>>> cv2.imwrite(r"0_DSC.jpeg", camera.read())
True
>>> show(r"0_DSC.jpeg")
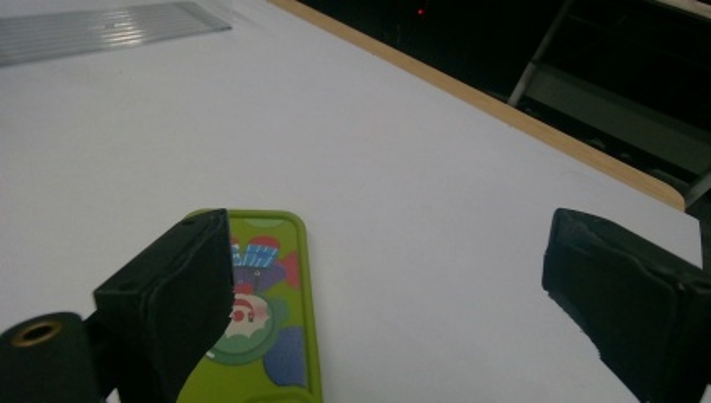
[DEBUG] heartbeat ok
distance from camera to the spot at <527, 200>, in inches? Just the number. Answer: 12.6
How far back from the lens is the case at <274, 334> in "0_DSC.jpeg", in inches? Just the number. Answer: 7.0
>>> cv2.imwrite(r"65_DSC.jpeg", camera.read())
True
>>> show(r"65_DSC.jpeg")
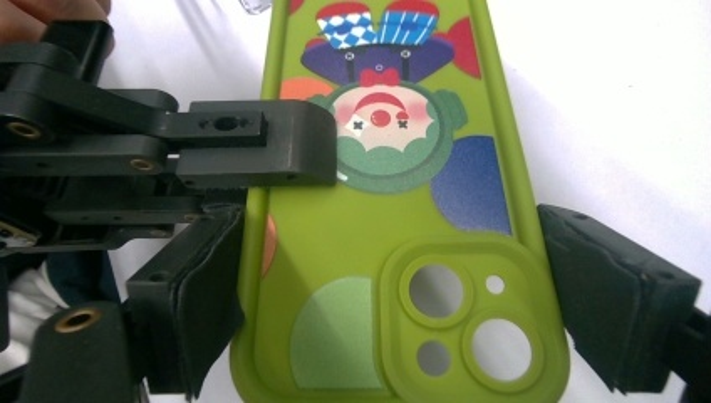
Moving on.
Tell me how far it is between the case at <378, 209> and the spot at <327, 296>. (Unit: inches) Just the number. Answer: 0.9
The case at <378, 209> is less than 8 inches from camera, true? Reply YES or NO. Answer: YES
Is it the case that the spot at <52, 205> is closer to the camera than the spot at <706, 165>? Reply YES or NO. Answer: YES
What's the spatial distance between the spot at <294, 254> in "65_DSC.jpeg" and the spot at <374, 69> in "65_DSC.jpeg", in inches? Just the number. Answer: 2.3
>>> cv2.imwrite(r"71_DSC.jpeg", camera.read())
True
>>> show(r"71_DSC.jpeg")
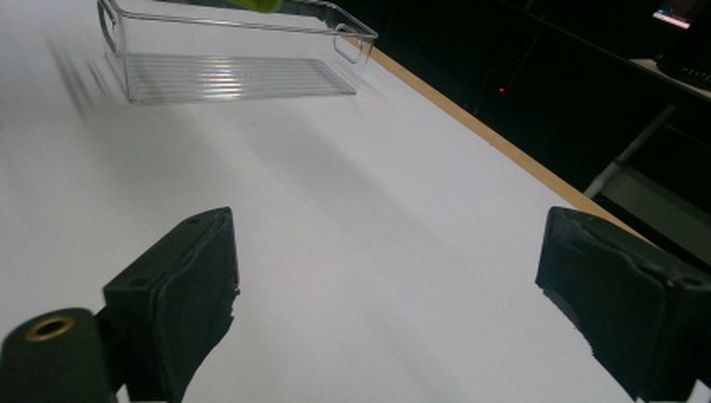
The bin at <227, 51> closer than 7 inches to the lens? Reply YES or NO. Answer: NO
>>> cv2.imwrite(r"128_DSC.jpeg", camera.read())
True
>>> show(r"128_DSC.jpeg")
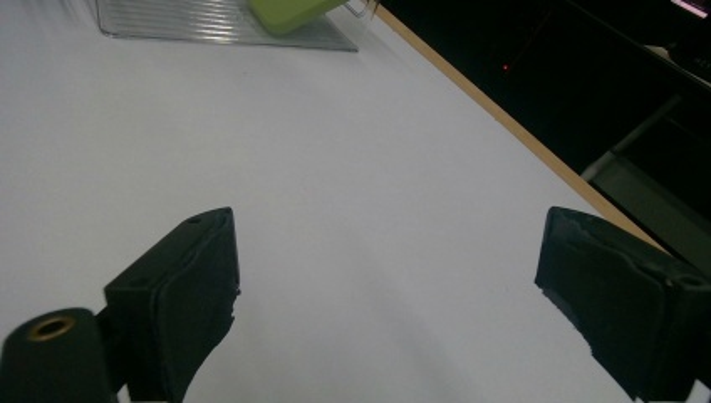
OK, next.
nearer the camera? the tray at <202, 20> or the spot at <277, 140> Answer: spot at <277, 140>
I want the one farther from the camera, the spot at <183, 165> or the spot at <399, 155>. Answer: spot at <399, 155>
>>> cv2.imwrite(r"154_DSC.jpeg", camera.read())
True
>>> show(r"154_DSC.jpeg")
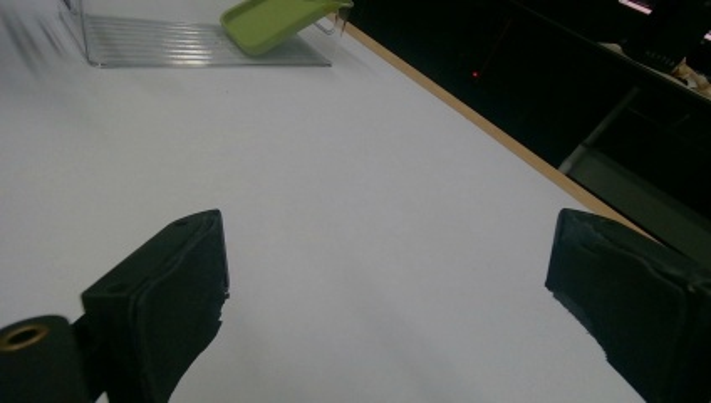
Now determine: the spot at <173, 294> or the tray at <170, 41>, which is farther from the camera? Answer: tray at <170, 41>
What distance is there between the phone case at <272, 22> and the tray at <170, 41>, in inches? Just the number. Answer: 4.1
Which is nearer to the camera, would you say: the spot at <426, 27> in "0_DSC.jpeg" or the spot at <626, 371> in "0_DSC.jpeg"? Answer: spot at <626, 371> in "0_DSC.jpeg"
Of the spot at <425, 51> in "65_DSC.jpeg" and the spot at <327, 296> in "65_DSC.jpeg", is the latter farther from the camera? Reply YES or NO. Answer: NO
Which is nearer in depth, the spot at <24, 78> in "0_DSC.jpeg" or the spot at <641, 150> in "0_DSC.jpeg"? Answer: spot at <24, 78> in "0_DSC.jpeg"
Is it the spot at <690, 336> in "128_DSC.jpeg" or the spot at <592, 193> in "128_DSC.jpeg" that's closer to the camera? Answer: spot at <690, 336> in "128_DSC.jpeg"
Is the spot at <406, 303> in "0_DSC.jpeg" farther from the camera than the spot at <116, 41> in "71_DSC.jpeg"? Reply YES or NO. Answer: NO
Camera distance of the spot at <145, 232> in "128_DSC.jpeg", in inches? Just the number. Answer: 6.9
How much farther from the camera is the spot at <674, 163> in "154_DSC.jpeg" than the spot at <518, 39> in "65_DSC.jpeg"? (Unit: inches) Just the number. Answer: 47.8
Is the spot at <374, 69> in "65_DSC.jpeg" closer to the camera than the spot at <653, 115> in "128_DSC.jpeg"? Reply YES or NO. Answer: YES
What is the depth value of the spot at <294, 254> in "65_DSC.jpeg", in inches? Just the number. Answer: 3.4
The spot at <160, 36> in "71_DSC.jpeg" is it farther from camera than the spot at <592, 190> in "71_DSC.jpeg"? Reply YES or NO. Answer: NO
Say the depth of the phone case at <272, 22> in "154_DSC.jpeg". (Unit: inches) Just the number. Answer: 15.3
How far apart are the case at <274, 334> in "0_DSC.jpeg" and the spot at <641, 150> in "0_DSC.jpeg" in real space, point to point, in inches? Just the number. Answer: 69.4
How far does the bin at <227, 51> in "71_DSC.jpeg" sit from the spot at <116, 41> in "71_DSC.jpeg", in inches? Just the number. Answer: 5.8
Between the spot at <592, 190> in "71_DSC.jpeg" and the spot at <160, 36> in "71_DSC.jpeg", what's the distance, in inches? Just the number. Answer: 64.6
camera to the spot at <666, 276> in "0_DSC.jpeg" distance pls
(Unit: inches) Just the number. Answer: 2.4
